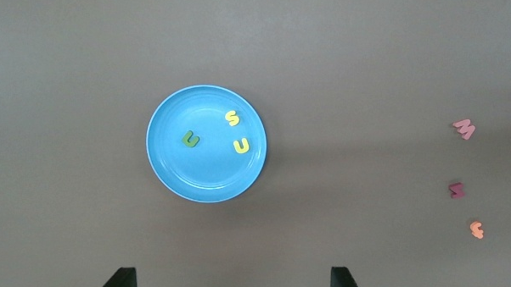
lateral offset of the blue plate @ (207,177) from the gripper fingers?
To be in line with the blue plate, the fingertips should slide 7.3 cm to the left.
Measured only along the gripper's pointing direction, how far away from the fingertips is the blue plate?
Projected onto the approach axis, the distance from the fingertips to the blue plate comes to 40.3 cm.
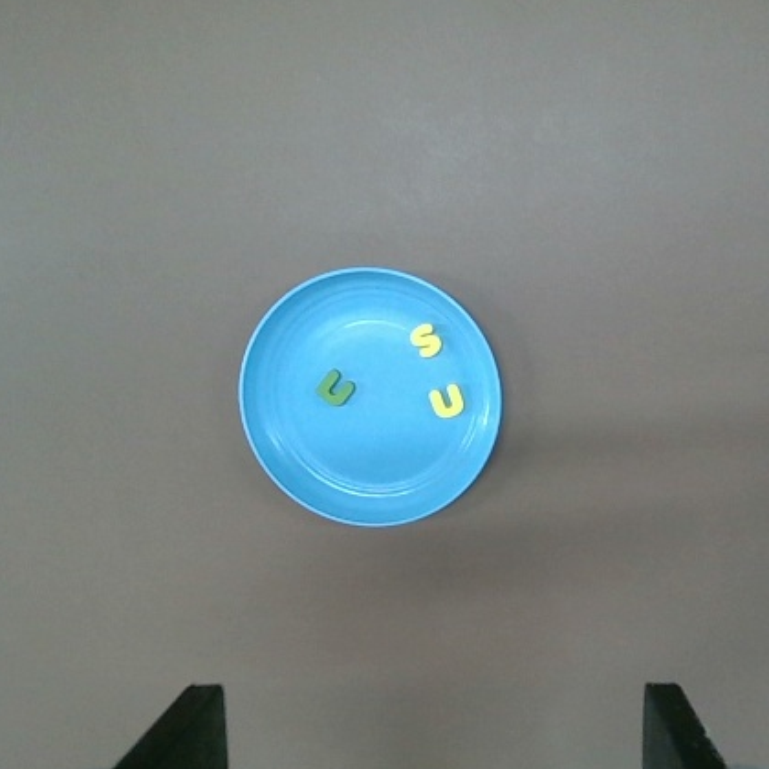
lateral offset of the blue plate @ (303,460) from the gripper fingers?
To be in line with the blue plate, the fingertips should slide 13.1 cm to the left.
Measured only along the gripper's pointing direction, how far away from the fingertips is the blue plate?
Projected onto the approach axis, the distance from the fingertips to the blue plate comes to 39.6 cm.
